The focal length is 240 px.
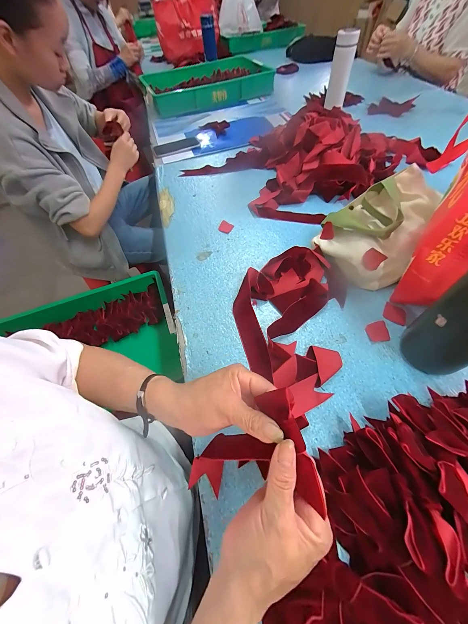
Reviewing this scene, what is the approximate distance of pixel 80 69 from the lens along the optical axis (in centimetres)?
127.6

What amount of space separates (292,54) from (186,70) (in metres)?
0.703

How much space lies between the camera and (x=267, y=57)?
1.560m

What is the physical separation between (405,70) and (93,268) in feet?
5.588

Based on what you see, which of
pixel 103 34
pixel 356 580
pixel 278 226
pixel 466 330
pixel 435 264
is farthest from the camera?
pixel 103 34

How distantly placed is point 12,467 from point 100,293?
63.9 centimetres

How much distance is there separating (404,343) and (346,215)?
25.3 centimetres

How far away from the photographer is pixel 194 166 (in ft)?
2.516

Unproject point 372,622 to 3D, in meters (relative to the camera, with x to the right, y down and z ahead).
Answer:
(0.119, 0.268, 0.204)

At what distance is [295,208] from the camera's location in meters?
0.603

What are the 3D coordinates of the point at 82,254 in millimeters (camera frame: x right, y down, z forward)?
(-506, -193, 789)

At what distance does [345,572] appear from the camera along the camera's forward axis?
22.6 cm

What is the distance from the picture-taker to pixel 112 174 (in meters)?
0.694

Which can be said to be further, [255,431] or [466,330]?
[466,330]

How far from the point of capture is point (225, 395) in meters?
0.227

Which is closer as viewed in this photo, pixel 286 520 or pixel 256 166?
pixel 286 520

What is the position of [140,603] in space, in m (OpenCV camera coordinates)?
(-0.072, 0.224, 0.181)

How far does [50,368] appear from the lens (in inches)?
9.50

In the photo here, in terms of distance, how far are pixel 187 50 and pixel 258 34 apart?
0.489 m

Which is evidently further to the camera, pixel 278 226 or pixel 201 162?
pixel 201 162

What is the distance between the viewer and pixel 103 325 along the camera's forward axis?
2.254 ft

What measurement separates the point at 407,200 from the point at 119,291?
75.4 centimetres

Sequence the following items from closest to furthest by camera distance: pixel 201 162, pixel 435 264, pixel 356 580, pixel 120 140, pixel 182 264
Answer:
pixel 356 580 < pixel 435 264 < pixel 182 264 < pixel 120 140 < pixel 201 162
